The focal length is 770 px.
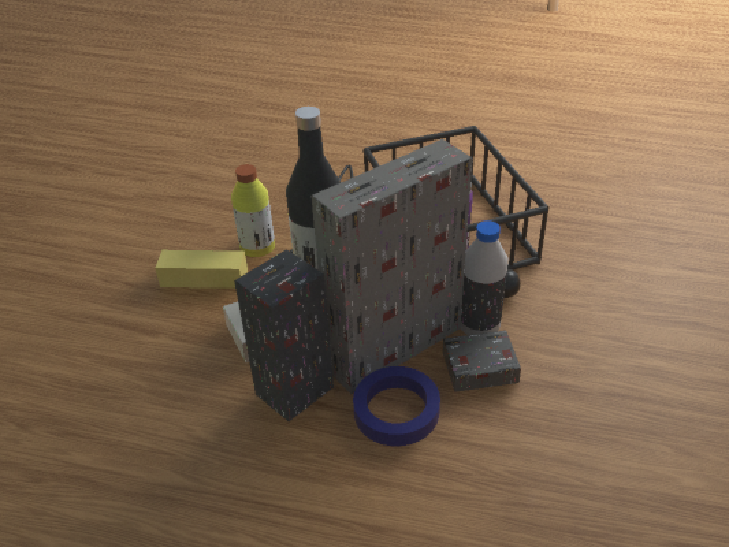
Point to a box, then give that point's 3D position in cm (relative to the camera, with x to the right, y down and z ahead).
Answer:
(480, 361), at (15.2, 11.5, 99.7)

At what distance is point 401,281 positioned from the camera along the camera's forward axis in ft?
3.080

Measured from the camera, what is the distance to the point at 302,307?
0.882 metres

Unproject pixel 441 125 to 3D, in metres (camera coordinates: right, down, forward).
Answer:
(0.152, -0.294, 1.511)

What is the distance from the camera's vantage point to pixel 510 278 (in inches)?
43.40

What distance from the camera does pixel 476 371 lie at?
3.231 ft

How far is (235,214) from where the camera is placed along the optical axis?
3.856 ft

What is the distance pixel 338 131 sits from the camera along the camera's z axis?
1499mm

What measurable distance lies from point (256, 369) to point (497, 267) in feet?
1.089

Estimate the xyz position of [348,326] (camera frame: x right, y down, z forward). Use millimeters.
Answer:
(-19, 63, 921)

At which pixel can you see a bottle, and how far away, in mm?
[252,214], 1164 mm

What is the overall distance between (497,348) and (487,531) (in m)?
0.254

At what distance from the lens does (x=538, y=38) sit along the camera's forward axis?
71.05 inches

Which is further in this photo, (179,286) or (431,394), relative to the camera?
(179,286)

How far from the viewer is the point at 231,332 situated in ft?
3.543

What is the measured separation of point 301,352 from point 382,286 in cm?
12.3

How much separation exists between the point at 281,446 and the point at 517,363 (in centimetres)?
31.8
